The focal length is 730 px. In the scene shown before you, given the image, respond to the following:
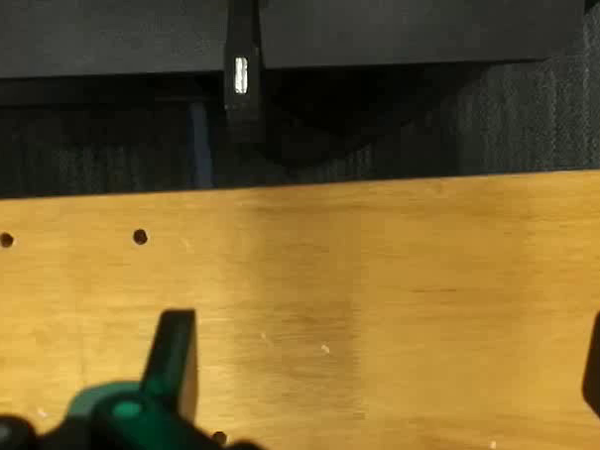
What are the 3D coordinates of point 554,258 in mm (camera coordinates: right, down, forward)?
(150, 20, 437)

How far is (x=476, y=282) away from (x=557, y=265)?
49 mm

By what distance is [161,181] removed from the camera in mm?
1244

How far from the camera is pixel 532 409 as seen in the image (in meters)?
0.44

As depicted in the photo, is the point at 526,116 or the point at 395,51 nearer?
the point at 395,51

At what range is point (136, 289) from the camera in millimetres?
433

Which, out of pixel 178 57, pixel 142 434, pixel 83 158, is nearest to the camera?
pixel 142 434

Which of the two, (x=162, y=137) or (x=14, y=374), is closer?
(x=14, y=374)

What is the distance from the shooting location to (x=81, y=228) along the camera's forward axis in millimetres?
430

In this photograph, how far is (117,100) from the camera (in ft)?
3.75

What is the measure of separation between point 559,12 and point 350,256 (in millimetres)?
184

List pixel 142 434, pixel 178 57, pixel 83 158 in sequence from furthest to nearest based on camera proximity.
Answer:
pixel 83 158, pixel 178 57, pixel 142 434

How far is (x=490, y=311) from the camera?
0.44 metres

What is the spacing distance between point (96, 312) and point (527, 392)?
26.6 centimetres

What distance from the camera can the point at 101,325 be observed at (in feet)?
1.42

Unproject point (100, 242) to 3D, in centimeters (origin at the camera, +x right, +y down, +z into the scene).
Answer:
(-11.9, 1.1, 43.1)

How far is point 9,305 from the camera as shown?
17.02 inches

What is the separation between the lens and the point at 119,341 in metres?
0.43

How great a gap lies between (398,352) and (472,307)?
0.05 metres

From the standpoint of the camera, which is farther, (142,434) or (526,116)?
(526,116)

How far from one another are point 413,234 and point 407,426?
0.12 metres

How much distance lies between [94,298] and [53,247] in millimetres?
39

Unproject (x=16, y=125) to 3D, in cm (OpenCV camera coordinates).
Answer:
(-48.0, -16.8, 122.6)
